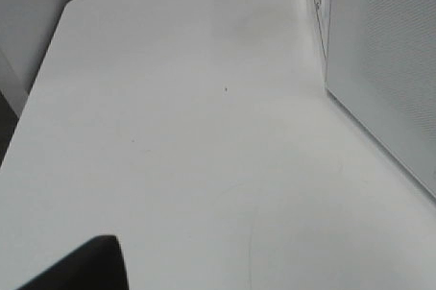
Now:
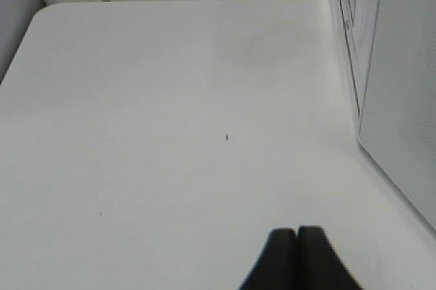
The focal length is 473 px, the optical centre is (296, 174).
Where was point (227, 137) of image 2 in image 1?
[225, 89]
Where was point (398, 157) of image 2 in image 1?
[352, 93]
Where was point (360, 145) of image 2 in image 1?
[327, 90]
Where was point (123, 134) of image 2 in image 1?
[146, 90]
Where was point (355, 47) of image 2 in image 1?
[322, 19]
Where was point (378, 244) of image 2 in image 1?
[340, 156]
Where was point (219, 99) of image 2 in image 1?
[219, 64]
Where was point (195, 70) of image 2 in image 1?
[199, 43]
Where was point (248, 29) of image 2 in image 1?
[239, 12]
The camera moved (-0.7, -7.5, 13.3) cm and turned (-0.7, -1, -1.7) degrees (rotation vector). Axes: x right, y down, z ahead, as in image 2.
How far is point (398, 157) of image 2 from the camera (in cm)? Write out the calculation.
Same point in image 1: (352, 93)
Lens distortion: small
Without the rotation = (352, 93) rotated by (0.7, 1, 1.7) degrees = (363, 89)
Shift in y = 89 − 157 = -68 px
Pixels from centre = 89 − 174 = -85 px
Depth = (focal length × move down − pixels from centre × move ahead) / shift = (473 × (-7.5) − (-85) × 13.3) / (-68) = (-3547.5 − (-1130.5)) / (-68) = -2417 / (-68) = 35.5 cm
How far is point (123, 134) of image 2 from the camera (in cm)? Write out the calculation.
Same point in image 1: (146, 90)
Lens distortion: small
Without the rotation = (146, 90) rotated by (0.7, 1, 1.7) degrees = (157, 80)
Shift in y = 80 − 134 = -54 px
Pixels from centre = 80 − 174 = -94 px
Depth = (focal length × move down − pixels from centre × move ahead) / shift = (473 × (-7.5) − (-94) × 13.3) / (-54) = (-3547.5 − (-1250.2)) / (-54) = -2297.3 / (-54) = 42.5 cm
